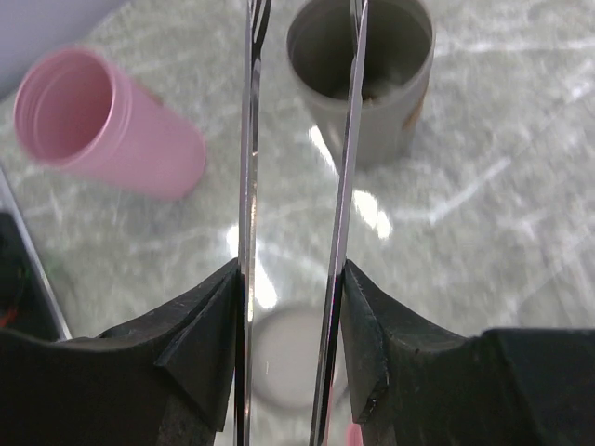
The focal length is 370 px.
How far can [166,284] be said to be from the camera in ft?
1.43

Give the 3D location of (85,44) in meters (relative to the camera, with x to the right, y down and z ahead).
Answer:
(-0.309, -0.249, 0.508)

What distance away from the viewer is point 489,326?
35.6 cm

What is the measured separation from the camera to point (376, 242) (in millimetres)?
389

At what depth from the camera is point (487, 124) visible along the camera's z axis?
379mm

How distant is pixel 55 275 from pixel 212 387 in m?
0.48

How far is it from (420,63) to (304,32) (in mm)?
96

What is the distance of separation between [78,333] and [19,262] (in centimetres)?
12.5

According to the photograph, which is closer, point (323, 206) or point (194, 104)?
point (323, 206)

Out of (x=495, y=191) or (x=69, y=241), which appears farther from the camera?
(x=69, y=241)

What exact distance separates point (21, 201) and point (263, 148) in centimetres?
35.2

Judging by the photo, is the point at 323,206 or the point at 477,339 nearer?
the point at 477,339

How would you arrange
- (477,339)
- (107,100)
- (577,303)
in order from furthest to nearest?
1. (107,100)
2. (577,303)
3. (477,339)

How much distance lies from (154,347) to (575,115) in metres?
0.44

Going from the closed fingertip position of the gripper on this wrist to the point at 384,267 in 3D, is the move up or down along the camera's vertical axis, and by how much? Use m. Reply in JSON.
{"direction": "down", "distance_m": 0.030}

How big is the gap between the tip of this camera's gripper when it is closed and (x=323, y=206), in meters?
0.26

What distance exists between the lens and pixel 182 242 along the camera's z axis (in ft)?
1.43

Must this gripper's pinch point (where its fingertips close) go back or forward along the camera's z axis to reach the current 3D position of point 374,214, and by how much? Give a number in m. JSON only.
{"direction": "forward", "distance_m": 0.244}

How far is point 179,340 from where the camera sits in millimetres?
73

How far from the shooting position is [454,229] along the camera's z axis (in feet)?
1.23

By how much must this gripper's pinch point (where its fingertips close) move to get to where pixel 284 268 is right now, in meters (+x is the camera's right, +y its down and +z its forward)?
(-0.017, 0.034, 0.257)

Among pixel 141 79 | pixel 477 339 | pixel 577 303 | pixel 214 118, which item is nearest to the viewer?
pixel 477 339

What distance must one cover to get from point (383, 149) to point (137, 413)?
0.31m

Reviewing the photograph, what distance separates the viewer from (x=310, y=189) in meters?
0.41

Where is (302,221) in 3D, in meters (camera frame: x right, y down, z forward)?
(-0.002, 0.001, 0.409)

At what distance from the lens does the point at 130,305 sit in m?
0.44

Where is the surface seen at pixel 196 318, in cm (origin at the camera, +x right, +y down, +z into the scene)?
(-2.6, 2.3, 8.7)
